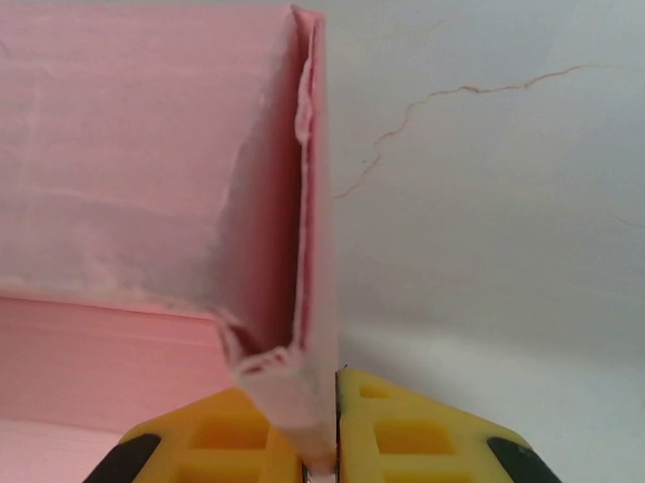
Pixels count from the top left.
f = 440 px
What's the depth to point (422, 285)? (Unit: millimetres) That's 175 millimetres.
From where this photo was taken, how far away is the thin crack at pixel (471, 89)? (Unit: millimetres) Its depth is about 189 millimetres.
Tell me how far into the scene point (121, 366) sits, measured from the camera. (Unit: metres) Looks like 0.129 metres.
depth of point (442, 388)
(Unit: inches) Somewhere near 6.5 inches.
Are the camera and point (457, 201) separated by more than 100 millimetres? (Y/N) Y.
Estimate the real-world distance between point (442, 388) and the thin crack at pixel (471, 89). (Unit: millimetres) Looks like 125 millimetres.
